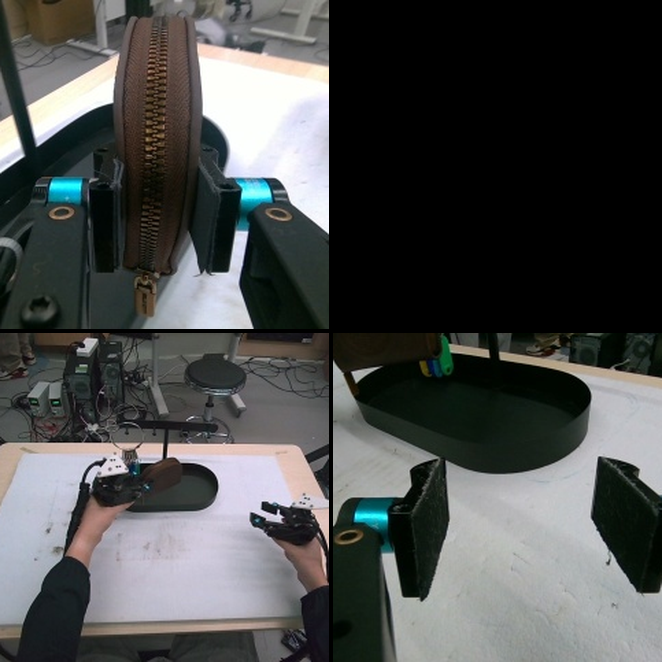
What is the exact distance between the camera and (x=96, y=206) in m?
0.078

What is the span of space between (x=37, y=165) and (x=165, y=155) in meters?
0.194

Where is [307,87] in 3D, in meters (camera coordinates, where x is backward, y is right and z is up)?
(-0.434, 0.194, 0.106)

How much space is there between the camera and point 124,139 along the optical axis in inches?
3.53

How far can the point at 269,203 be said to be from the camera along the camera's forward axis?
0.079m

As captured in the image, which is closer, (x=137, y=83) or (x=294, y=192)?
(x=137, y=83)

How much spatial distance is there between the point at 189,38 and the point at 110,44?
2359mm

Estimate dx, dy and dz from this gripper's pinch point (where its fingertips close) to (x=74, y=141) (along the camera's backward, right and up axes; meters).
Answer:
(-0.184, -0.087, 0.031)

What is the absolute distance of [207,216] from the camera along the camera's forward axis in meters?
0.085

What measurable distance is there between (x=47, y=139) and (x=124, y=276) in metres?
0.142

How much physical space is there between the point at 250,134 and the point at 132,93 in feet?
0.898

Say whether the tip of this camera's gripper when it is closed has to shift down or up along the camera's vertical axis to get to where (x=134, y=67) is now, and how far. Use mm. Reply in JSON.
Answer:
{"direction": "up", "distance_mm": 36}

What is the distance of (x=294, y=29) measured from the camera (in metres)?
2.650

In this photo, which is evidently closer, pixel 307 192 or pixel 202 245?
pixel 202 245

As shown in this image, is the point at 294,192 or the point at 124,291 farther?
the point at 294,192

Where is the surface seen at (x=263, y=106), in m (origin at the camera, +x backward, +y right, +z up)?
(-0.391, 0.123, 0.073)

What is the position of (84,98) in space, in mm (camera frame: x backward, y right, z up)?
(-393, -109, 90)

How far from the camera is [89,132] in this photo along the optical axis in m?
0.312

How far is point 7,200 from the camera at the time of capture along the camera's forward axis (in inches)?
9.41

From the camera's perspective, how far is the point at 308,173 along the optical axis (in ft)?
0.976

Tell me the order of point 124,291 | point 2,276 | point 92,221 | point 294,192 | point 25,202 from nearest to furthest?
point 2,276 < point 92,221 < point 124,291 < point 25,202 < point 294,192

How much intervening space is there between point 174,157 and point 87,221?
33mm

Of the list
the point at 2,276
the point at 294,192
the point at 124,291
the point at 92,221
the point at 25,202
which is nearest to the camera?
the point at 2,276

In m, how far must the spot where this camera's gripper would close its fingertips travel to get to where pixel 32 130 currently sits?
0.154

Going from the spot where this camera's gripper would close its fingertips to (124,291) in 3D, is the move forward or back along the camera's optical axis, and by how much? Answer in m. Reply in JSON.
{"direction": "forward", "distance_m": 0.082}

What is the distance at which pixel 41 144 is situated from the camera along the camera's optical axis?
25.8 centimetres
